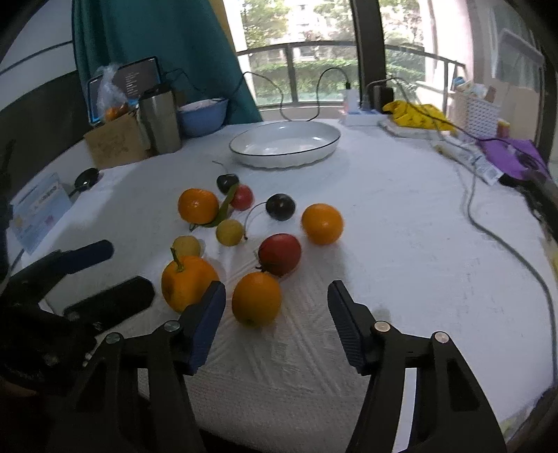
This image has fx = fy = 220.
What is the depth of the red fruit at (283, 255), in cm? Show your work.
Real size ≈ 3.0 cm
Opposite edges: (261, 244), (298, 263)
Size in the image = √((298 − 261)² + (263 − 244)²) = 42 px
Depth = focal length × real size / size in the image = 220 × 3.0 / 42 = 15.7 cm
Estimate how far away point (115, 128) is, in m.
0.379
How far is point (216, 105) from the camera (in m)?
0.443
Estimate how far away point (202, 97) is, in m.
0.556
